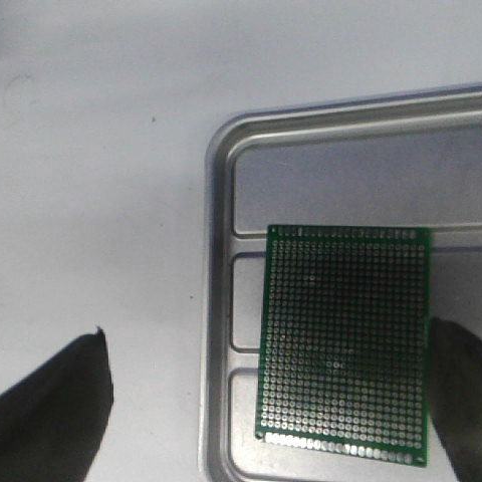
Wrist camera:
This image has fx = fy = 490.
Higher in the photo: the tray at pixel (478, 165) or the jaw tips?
the tray at pixel (478, 165)
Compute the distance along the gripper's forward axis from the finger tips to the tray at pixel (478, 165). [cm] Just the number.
7.5
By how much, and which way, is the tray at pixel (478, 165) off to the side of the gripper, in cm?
7.4 to the right
